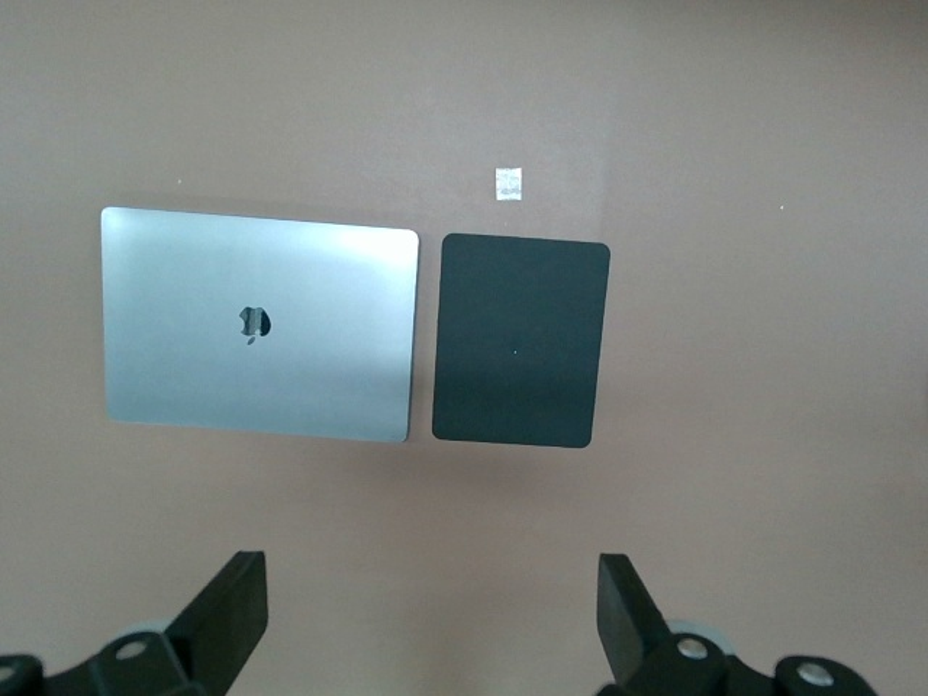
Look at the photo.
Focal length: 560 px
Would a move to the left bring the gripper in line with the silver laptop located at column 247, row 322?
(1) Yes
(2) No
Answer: 1
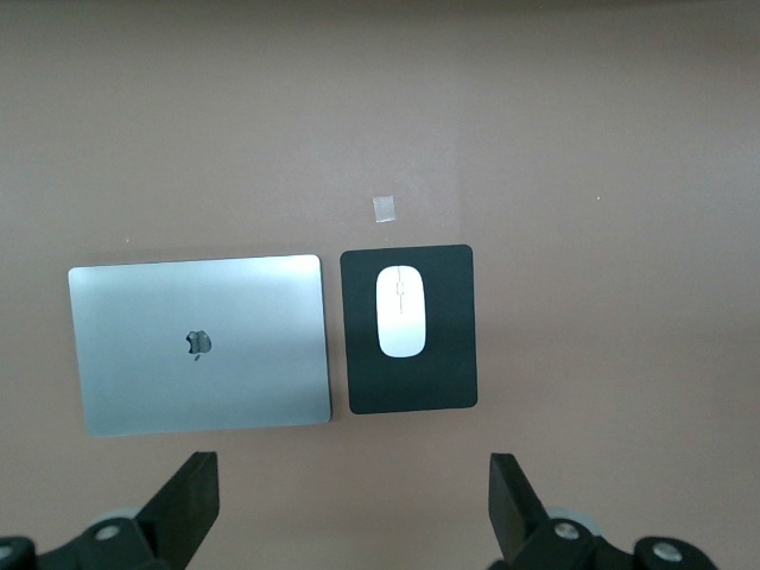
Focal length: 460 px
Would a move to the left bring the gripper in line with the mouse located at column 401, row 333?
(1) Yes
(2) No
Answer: 2
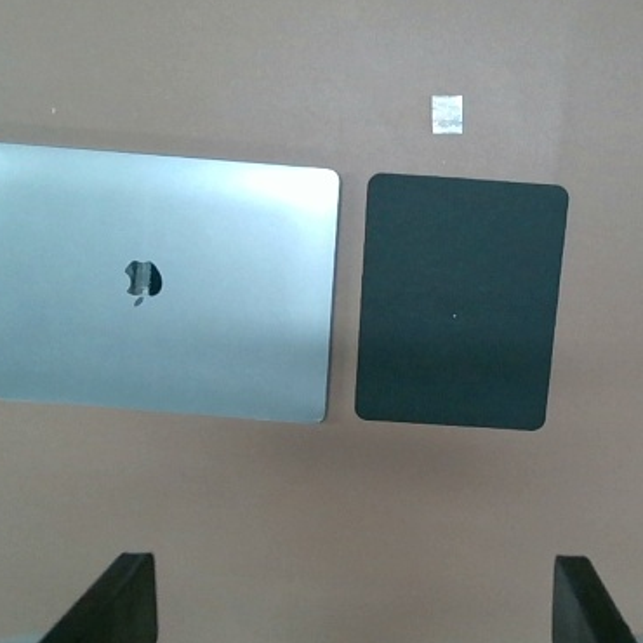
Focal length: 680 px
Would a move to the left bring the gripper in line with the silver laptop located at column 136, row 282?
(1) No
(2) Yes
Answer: 2
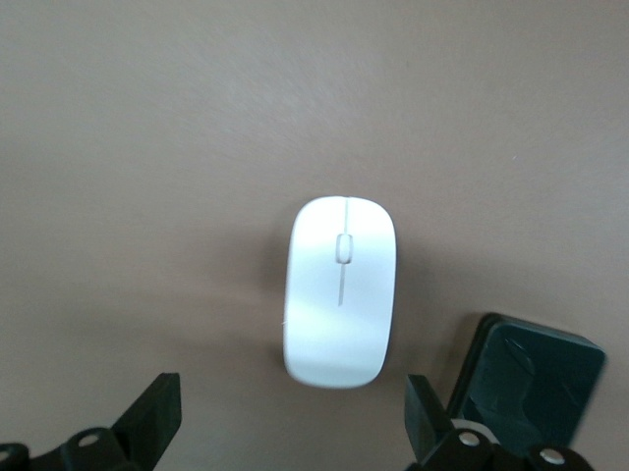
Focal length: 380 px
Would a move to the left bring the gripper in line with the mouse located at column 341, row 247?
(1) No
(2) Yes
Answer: 1
